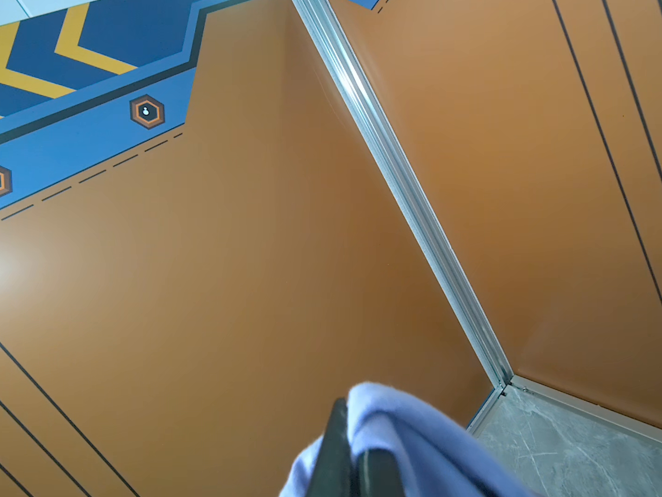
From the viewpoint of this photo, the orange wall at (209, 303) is 50 cm away.
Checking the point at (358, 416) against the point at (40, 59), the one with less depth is the point at (358, 416).
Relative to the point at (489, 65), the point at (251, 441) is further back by 14 cm.
